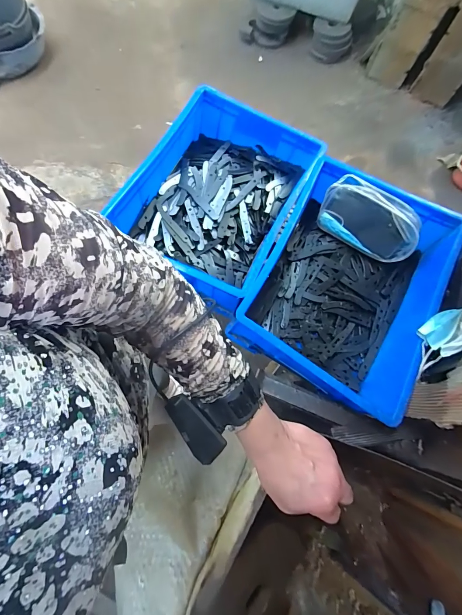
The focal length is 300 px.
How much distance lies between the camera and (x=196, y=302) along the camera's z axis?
29.3 centimetres

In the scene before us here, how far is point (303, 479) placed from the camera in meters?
0.33

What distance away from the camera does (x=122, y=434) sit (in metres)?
0.20

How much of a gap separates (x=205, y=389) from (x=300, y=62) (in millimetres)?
2304

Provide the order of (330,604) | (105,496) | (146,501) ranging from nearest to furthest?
1. (105,496)
2. (330,604)
3. (146,501)

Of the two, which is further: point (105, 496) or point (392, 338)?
point (392, 338)

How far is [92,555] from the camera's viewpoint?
173mm

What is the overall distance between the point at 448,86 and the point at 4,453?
91.76 inches

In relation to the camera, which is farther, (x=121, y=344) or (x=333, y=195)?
(x=333, y=195)

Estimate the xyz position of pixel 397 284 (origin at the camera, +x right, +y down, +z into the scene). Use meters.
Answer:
(0.352, -0.051, 0.681)

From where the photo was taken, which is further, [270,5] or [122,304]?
[270,5]

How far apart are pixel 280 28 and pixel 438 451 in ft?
7.61

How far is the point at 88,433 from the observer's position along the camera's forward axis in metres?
0.17

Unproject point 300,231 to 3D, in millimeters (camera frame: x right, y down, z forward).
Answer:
(156, -175, 702)

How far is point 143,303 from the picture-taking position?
0.25 meters

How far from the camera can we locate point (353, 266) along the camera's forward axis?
69.9 cm

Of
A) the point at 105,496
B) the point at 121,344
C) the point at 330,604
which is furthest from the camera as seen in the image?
the point at 330,604

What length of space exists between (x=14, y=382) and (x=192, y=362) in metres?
0.17

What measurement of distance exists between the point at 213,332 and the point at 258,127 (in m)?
0.58

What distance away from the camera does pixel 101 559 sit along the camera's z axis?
17.8 cm

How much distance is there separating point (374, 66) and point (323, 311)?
188.0 centimetres

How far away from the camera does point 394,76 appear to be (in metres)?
1.75

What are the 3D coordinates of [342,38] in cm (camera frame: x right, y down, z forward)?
(63.9, -156.8, 178.0)
